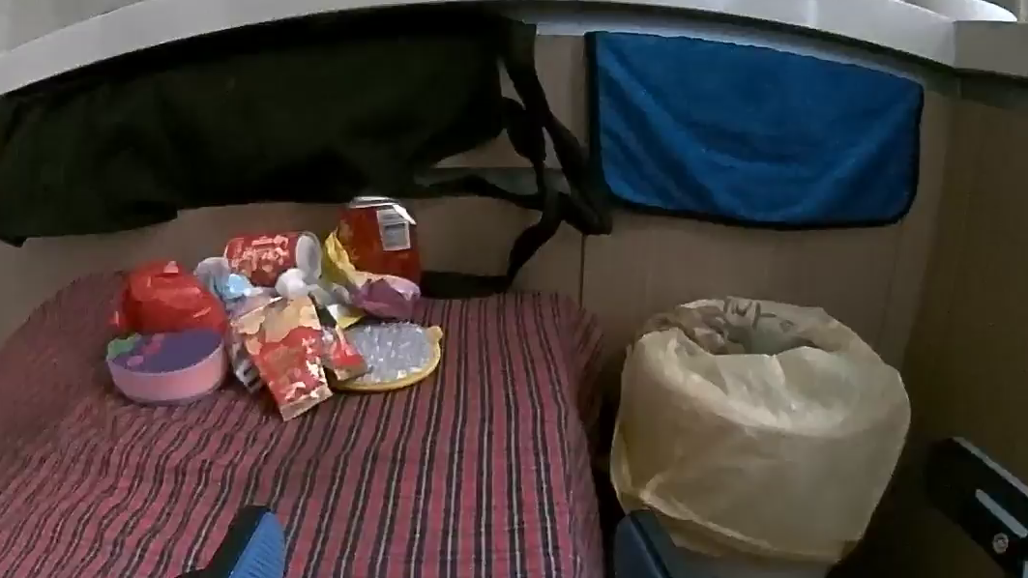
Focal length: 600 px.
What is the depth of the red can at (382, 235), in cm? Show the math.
Actual size ≈ 7.4 cm
Edges: (338, 226), (417, 243)
Apparent size = √((417 − 338)² + (243 − 226)²) = 81 px
Distance = focal length × actual size ÷ apparent size = 600 × 7.4 ÷ 81 = 54.8 cm
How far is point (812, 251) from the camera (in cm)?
52.2
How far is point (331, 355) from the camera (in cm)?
41.1
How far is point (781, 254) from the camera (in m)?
0.53
